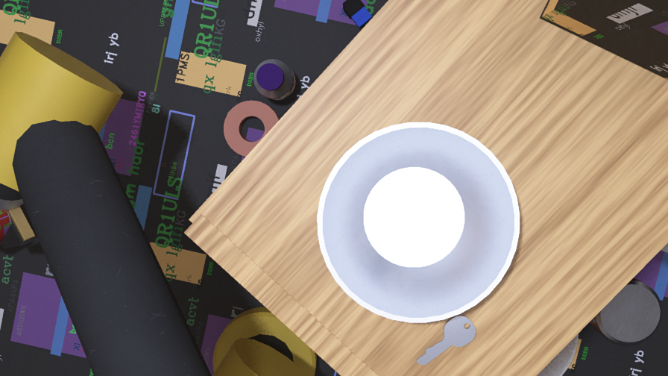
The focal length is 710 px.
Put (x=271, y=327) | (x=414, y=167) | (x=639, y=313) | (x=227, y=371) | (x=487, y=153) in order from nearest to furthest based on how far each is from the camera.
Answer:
(x=487, y=153) < (x=414, y=167) < (x=227, y=371) < (x=639, y=313) < (x=271, y=327)

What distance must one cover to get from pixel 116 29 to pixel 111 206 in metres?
0.411

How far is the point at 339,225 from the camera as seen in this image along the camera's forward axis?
441 millimetres

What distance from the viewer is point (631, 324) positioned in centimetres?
79.3

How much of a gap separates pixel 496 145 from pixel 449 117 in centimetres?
3.5

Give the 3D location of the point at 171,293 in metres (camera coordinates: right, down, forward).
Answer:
(-0.126, 0.082, 0.549)

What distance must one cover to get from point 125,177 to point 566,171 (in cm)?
61.4

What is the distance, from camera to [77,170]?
1.819 feet

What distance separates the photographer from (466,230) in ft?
1.477

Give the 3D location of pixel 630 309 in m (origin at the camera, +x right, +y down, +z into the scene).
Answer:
(0.331, 0.135, 0.792)

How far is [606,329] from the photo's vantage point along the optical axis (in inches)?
31.28

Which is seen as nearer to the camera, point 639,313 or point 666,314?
point 639,313

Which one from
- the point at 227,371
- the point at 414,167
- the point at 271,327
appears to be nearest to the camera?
the point at 414,167

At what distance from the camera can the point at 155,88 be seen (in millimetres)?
894

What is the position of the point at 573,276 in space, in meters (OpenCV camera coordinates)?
(0.154, 0.057, 0.456)

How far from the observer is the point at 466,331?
1.501 feet

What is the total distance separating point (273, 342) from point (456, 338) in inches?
17.23

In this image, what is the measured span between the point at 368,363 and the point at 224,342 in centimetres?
45.5

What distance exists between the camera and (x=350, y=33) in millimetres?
882

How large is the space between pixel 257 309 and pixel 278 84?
0.957ft

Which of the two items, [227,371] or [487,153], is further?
[227,371]

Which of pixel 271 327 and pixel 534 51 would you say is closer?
pixel 534 51

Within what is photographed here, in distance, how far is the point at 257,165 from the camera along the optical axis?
1.494ft
